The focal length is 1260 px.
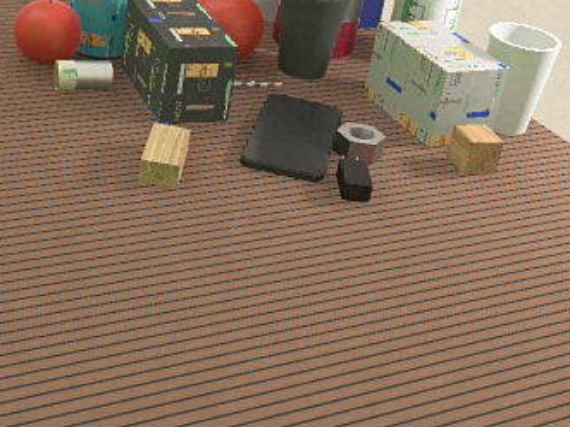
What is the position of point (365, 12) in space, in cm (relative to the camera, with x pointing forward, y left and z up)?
(139.3, -9.0, 22.2)

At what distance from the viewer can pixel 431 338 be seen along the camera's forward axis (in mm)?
883

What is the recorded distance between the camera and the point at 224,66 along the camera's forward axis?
1101 millimetres

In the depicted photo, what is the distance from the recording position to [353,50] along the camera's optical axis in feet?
4.394

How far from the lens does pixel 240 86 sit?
1203 mm

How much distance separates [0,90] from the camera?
3.642 ft

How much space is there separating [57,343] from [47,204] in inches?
6.99

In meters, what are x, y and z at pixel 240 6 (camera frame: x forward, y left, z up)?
(1.212, 0.043, 0.201)

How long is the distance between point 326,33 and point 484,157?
0.696 ft

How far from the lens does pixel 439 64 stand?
1.132 meters

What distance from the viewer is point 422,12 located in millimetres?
1287

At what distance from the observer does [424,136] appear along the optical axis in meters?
1.159

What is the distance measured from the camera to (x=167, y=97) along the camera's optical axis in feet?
3.592

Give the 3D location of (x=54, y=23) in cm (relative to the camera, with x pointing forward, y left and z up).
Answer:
(114.0, 21.1, 17.4)
